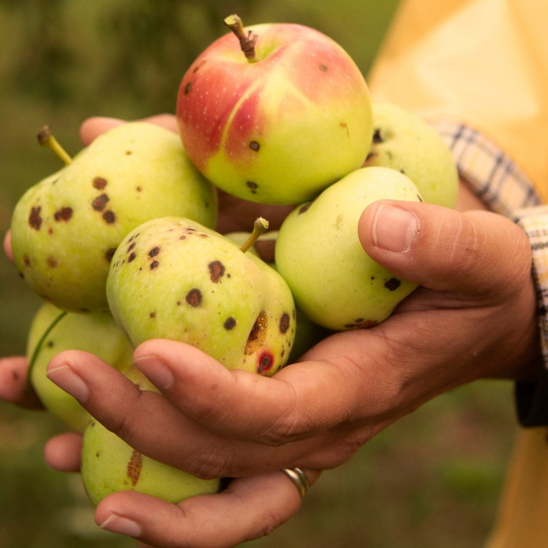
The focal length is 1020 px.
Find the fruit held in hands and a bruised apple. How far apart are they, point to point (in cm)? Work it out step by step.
Fruit held in hands: pixel (102, 210), depth ~ 34.8 cm
Bruised apple: pixel (274, 113), depth ~ 33.9 cm
Difference across the image ~ 6.7 cm
Depth difference = 34.8 - 33.9 = 0.9 cm
Distance = sqrt(difference across the image**2 + depth difference**2) = sqrt(6.7**2 + 0.9**2) = 6.8 cm
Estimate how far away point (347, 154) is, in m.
0.35
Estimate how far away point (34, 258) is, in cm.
35.5
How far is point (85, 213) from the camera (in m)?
0.35
